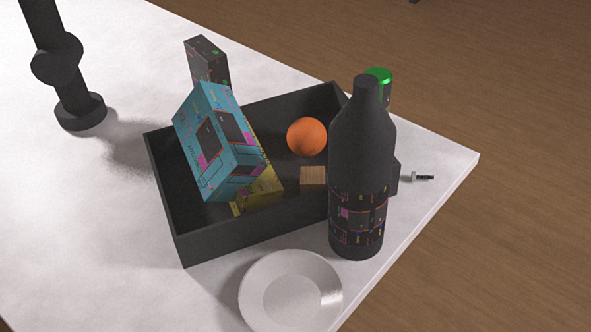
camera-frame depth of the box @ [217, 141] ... 77.1 centimeters
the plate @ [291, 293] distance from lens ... 75.6 centimeters
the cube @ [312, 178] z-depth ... 86.1 centimeters
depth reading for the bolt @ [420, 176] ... 89.9 centimeters
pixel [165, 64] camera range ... 120.7 centimeters
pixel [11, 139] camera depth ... 103.7 centimeters
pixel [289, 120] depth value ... 102.6 centimeters
